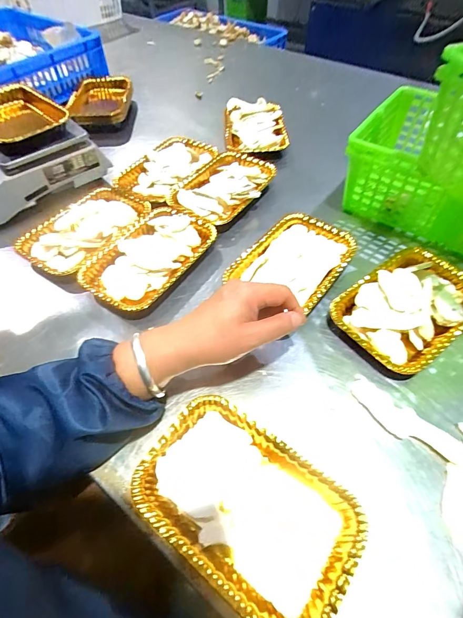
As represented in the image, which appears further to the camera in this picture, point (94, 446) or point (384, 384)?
point (384, 384)

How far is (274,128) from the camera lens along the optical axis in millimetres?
679

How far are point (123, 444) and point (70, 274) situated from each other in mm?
237

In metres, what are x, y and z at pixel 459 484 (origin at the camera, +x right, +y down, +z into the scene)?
(0.212, 0.162, 0.305)

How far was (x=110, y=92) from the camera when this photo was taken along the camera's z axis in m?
0.76

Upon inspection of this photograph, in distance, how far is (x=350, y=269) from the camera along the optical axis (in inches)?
18.64

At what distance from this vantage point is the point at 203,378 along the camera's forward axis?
371 millimetres

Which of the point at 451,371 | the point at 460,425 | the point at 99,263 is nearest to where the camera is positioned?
the point at 460,425

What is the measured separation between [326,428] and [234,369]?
11.6 cm

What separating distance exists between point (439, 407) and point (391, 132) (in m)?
0.48

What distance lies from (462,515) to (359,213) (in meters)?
0.41

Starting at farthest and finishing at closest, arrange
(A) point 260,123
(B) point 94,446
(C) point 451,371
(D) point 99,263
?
1. (A) point 260,123
2. (D) point 99,263
3. (C) point 451,371
4. (B) point 94,446

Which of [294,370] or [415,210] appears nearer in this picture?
[294,370]

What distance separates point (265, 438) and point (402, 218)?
391 millimetres

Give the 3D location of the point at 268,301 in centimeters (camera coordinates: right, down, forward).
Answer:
(3.5, -0.7, 31.4)

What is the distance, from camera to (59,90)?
0.75 m

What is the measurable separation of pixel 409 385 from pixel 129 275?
36.6cm

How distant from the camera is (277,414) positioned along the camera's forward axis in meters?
0.35

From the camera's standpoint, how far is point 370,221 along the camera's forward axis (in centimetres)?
53.3

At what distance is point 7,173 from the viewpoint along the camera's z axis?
1.579 feet

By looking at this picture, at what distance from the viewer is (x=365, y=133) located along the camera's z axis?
487 mm

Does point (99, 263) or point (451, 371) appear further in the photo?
point (99, 263)

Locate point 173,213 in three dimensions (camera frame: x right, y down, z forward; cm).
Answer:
(-8.9, -14.7, 50.6)
